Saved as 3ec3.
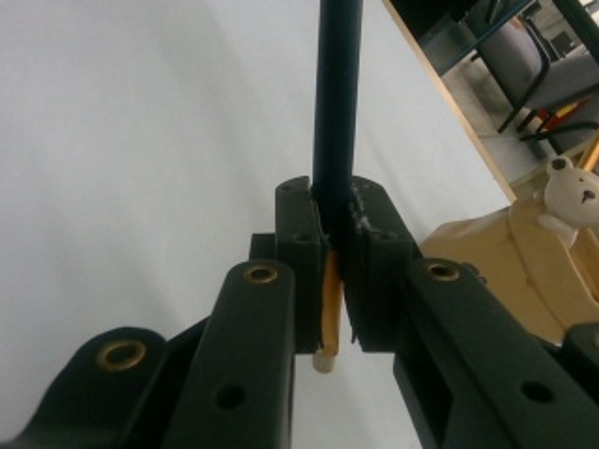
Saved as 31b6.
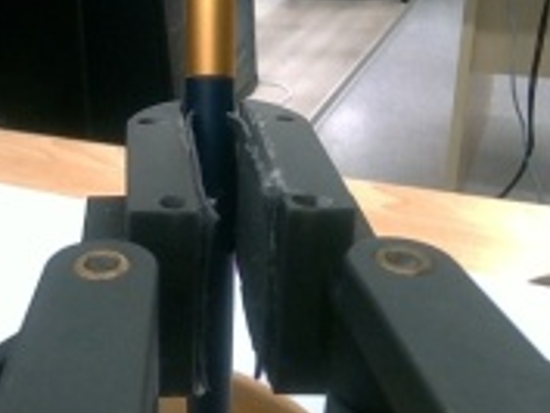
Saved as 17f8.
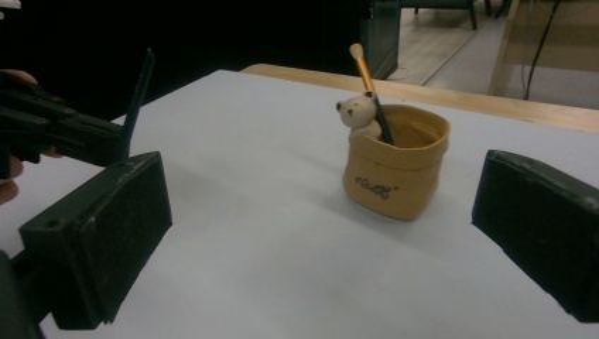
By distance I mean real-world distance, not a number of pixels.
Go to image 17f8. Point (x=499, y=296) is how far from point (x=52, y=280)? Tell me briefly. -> Straight-line distance, point (x=52, y=280) to point (x=499, y=296): 10in.
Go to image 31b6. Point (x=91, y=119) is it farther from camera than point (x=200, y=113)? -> yes
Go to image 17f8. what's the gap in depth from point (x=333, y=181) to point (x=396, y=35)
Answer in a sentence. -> Relative to the camera, point (x=396, y=35) is deeper than point (x=333, y=181) by 66in.
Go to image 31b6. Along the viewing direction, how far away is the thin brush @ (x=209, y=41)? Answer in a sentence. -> The distance from the camera to the thin brush @ (x=209, y=41) comes out to 4in.
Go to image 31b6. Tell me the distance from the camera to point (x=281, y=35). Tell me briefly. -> The z-distance from the camera to point (x=281, y=35) is 114in.
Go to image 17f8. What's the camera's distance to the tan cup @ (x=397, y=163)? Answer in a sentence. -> From where the picture was taken, the tan cup @ (x=397, y=163) is about 9in away.
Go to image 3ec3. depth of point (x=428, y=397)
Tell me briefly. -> The camera is separated from point (x=428, y=397) by 3in.
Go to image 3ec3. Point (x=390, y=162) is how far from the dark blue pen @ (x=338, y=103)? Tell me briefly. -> From the dark blue pen @ (x=338, y=103) to point (x=390, y=162) it is 8in.
